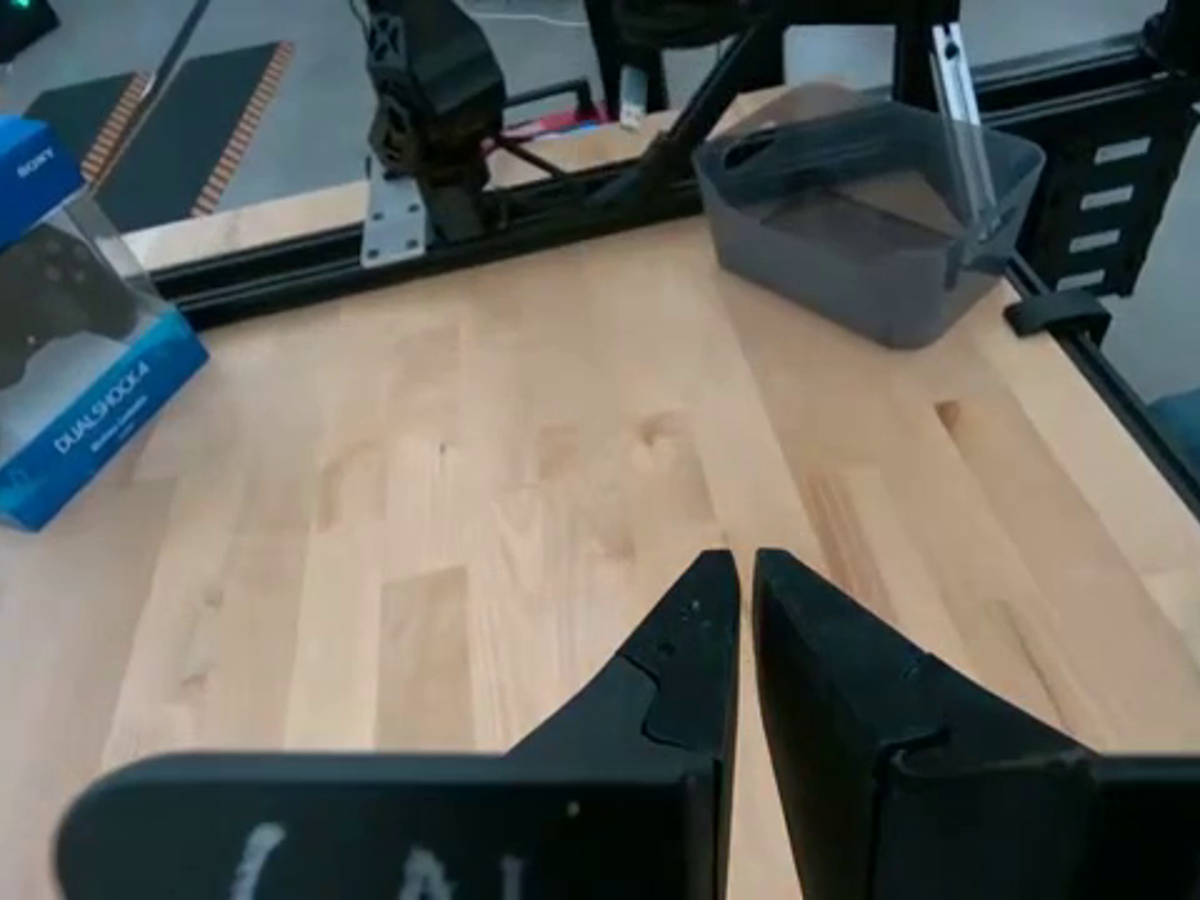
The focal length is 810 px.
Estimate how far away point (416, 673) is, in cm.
40.5
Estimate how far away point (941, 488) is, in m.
0.43
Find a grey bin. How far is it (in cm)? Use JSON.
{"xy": [846, 228], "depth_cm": 59.5}
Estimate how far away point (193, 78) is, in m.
3.21
